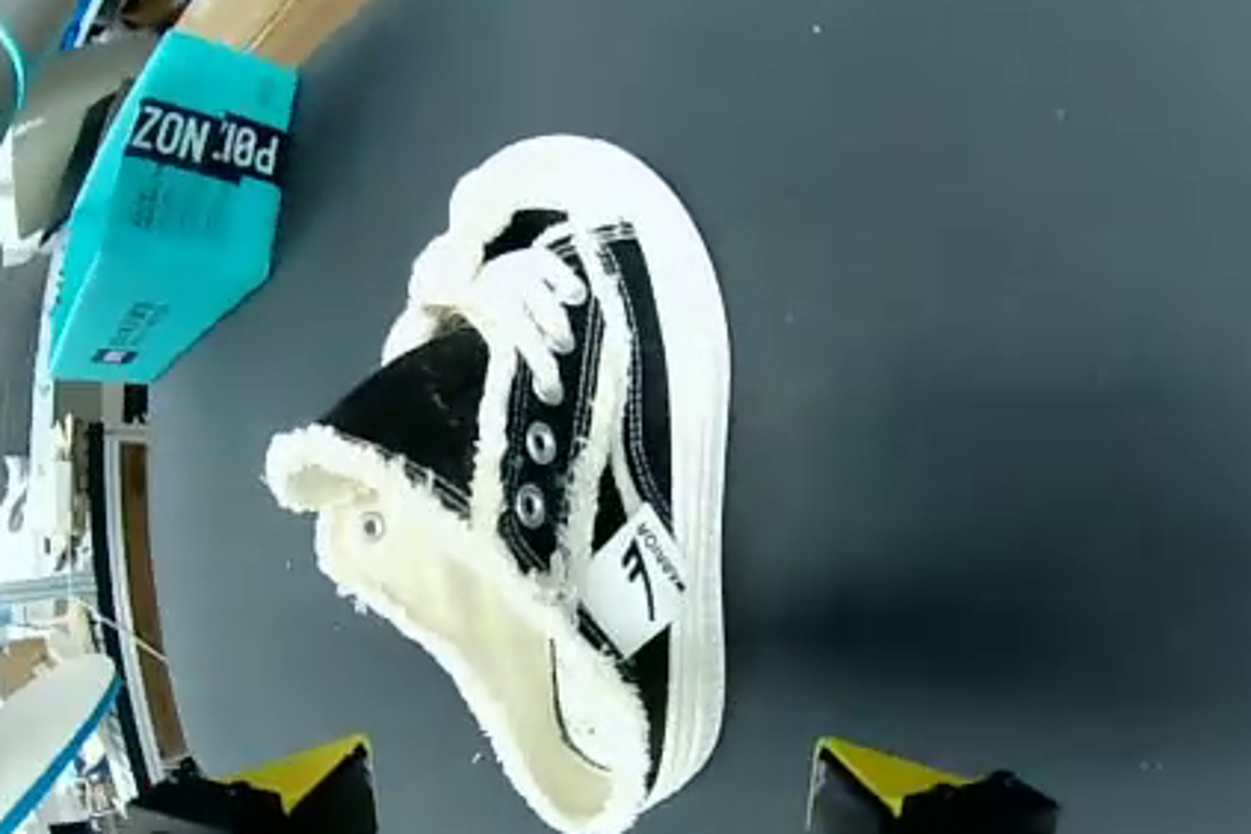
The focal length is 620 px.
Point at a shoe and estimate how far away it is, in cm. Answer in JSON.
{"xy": [510, 492], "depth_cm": 15.3}
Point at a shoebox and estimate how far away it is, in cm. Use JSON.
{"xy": [175, 211], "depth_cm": 34.2}
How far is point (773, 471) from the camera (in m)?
0.208
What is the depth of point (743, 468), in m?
0.214
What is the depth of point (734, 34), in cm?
20.5
